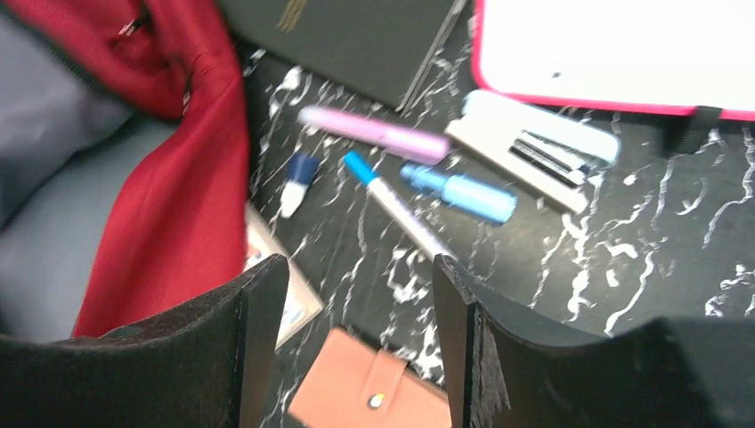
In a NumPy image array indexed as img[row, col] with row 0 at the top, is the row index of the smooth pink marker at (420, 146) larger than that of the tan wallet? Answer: no
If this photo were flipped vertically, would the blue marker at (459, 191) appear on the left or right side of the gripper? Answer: right
